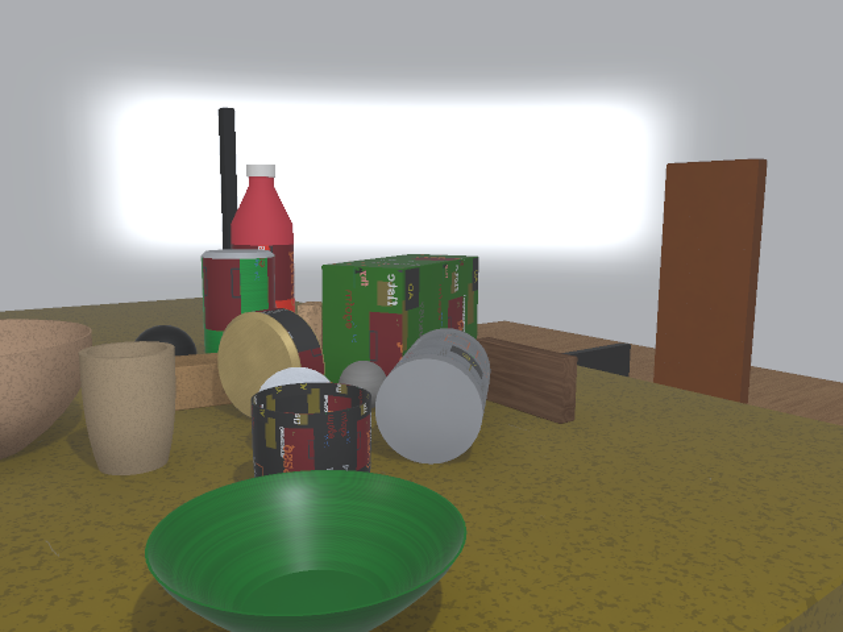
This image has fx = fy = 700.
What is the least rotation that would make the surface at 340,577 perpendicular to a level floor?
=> 88 degrees
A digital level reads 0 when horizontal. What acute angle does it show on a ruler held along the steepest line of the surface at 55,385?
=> 72 degrees
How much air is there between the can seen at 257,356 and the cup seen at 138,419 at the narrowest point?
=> 7.5 centimeters
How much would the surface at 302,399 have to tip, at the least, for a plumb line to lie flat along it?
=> 0 degrees
